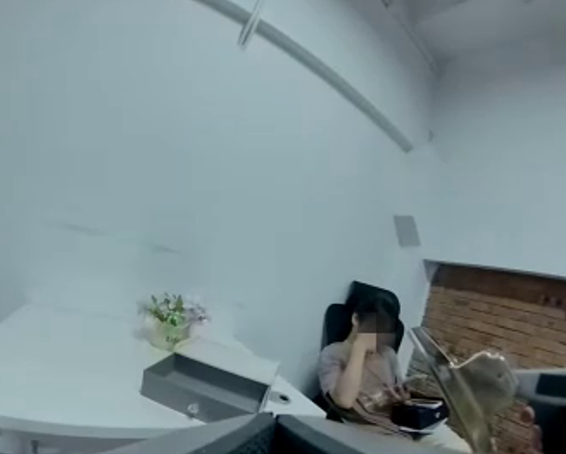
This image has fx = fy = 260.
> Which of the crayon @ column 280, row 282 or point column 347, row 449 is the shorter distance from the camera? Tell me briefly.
No crayon in view, so I can't say.
> which one is more distant the container @ column 202, row 384 or point column 237, row 206
Tell me briefly.
The farther one is point column 237, row 206.
